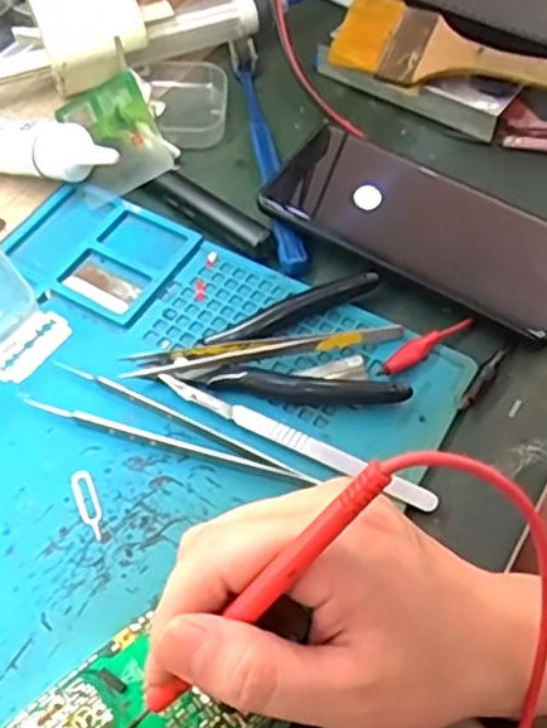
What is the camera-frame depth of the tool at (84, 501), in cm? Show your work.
Edges: (78, 470), (99, 541)
True span parallel to the image plane ~ 3.1 cm
Apparent span = sqrt((99 - 78)**2 + (541 - 470)**2) = 74 px
Focal length ~ 740 px
Depth = focal length * true span / apparent span = 740 * 3.1 / 74 = 31.0 cm
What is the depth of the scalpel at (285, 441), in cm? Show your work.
Edges: (160, 378), (436, 506)
True span parallel to the image plane ~ 13.5 cm
Apparent span = sqrt((436 - 160)**2 + (506 - 378)**2) = 304 px
Depth = focal length * true span / apparent span = 740 * 13.5 / 304 = 32.9 cm
